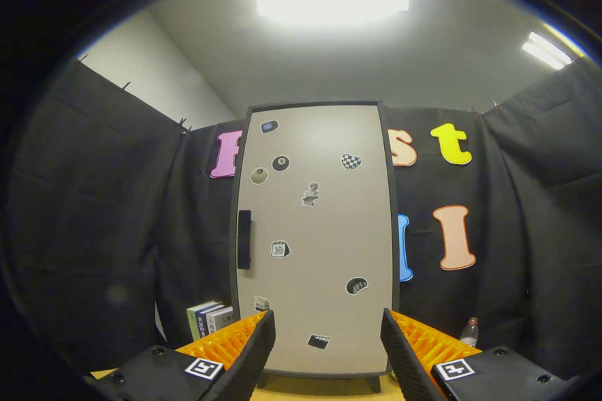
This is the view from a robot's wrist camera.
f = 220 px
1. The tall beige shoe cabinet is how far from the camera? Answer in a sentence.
I'd say 479mm.
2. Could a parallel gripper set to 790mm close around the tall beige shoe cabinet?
Yep.
